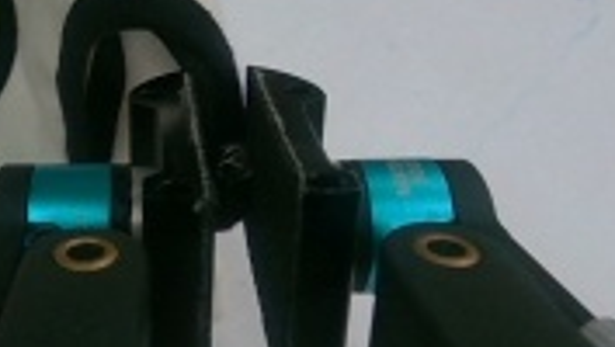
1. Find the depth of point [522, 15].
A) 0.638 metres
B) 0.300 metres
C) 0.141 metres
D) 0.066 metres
B)
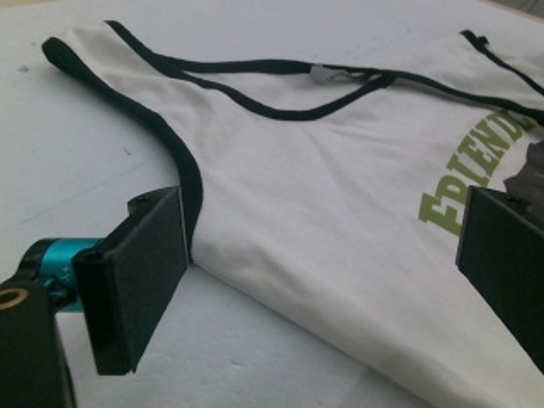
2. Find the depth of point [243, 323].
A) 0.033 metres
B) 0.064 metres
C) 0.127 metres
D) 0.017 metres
C)
